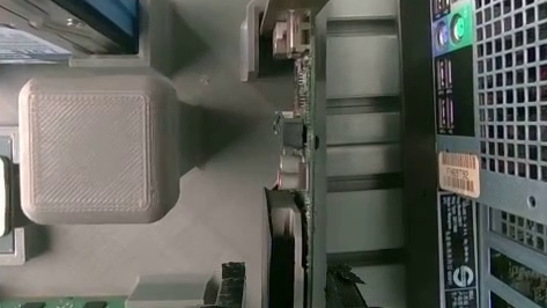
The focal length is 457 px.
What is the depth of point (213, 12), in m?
0.226
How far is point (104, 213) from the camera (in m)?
0.087
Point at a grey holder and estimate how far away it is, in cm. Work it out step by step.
Pixel: (96, 146)
Endpoints: (19, 146), (179, 144)
Size in pixels = √((179 - 19)² + (146 - 144)²) = 160 px
Physical size ≈ 3.1 cm
Distance = focal length · physical size / size in pixels = 457 · 3.1 / 160 = 8.9 cm
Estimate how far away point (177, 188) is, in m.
0.098
